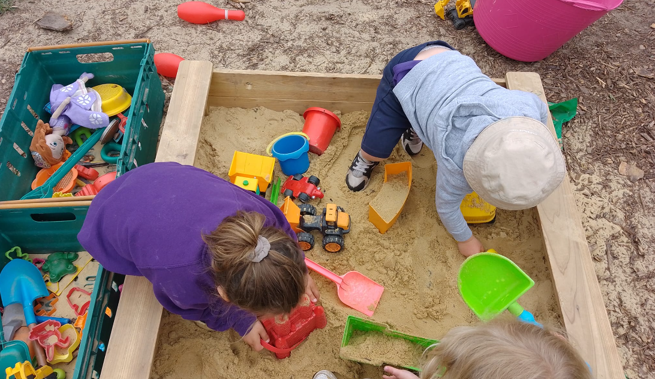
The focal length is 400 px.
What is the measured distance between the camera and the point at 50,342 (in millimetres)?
1443

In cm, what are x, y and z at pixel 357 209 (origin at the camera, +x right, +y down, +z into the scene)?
(13, 9, 173)

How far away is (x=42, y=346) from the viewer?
4.70ft

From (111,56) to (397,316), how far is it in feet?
6.62

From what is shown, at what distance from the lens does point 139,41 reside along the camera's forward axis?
1810mm

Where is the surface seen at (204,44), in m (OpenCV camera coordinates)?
(-0.72, -0.86, 2.34)

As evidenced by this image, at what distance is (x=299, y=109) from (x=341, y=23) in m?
0.83

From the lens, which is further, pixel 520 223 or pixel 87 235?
pixel 520 223

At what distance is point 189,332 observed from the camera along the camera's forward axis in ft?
4.79

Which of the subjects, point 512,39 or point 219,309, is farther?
point 512,39

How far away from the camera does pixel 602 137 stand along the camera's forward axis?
203cm

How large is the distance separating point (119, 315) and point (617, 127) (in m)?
2.43

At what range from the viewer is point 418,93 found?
136cm

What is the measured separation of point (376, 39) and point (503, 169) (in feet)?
5.21

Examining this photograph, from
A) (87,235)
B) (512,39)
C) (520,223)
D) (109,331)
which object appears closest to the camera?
(87,235)

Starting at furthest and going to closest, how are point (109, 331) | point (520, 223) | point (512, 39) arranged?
point (512, 39) → point (520, 223) → point (109, 331)

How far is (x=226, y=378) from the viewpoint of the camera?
139cm

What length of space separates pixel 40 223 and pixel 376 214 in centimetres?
131

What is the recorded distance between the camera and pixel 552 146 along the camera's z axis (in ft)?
3.62

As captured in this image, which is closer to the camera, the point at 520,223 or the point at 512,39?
the point at 520,223

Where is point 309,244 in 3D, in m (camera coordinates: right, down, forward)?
(-0.07, 0.22, 1.58)

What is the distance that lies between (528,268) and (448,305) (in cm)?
36

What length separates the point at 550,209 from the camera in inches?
59.8
